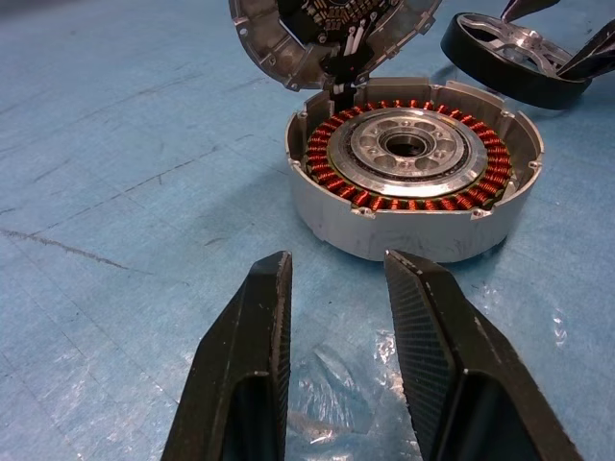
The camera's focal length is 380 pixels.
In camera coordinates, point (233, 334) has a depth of 6.6 centimetres.
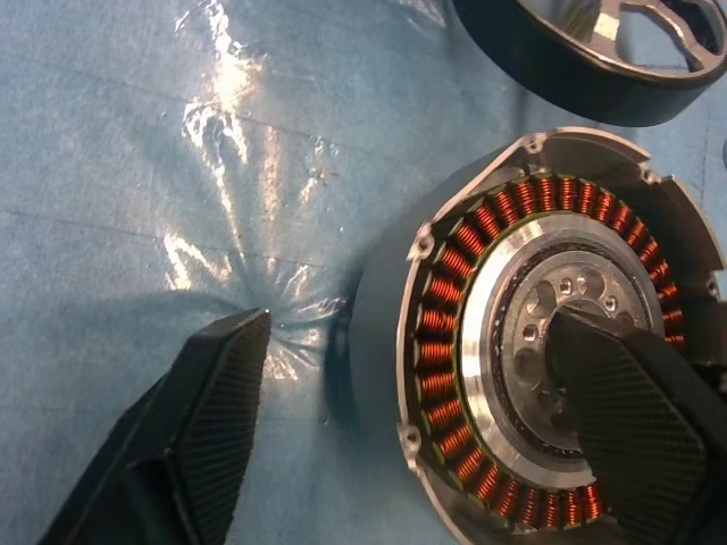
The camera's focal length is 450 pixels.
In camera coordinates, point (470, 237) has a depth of 9.8 centimetres.
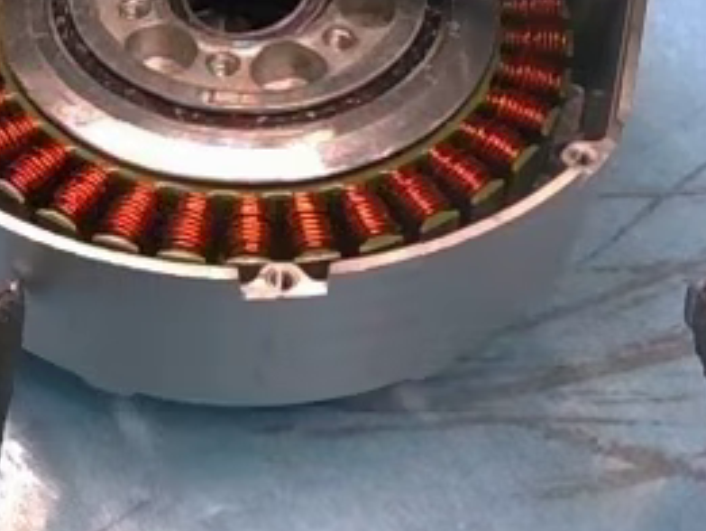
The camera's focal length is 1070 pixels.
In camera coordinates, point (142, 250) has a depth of 10.8 centimetres.
